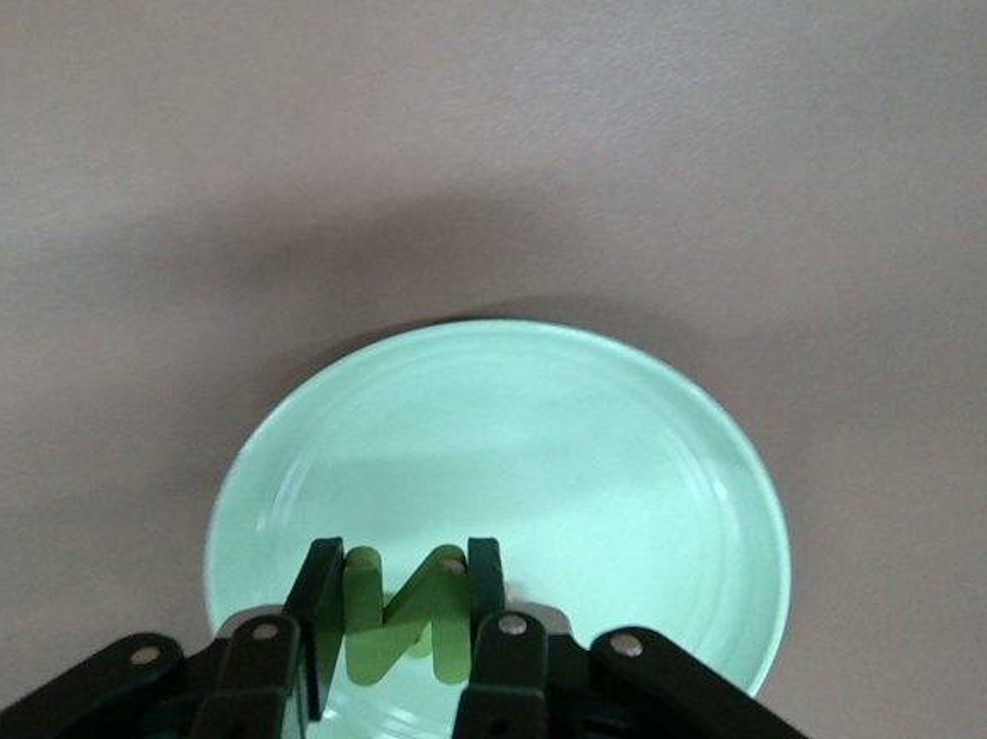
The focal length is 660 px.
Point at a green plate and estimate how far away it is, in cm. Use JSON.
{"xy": [539, 437], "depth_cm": 23.1}
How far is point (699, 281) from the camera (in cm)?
22.0
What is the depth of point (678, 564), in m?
0.240
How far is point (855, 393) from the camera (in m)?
0.227
